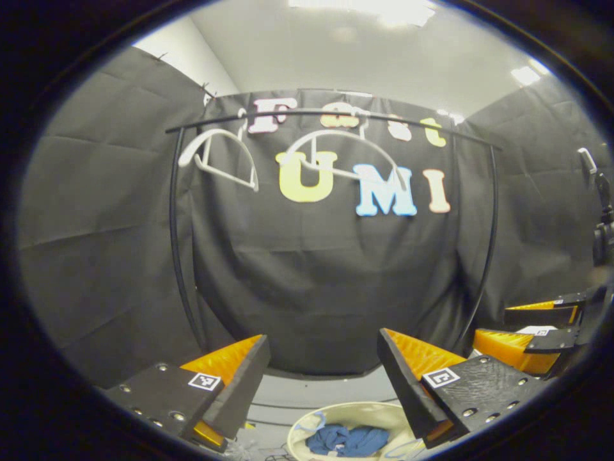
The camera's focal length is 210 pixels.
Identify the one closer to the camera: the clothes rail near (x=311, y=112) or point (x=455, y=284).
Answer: clothes rail near (x=311, y=112)
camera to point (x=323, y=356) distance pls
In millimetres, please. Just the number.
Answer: 1007
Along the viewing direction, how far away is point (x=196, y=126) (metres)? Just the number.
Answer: 0.417
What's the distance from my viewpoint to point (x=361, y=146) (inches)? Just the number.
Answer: 43.3
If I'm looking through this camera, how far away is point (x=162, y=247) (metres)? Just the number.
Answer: 0.829
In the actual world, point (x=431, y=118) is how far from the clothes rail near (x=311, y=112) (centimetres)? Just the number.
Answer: 129.8
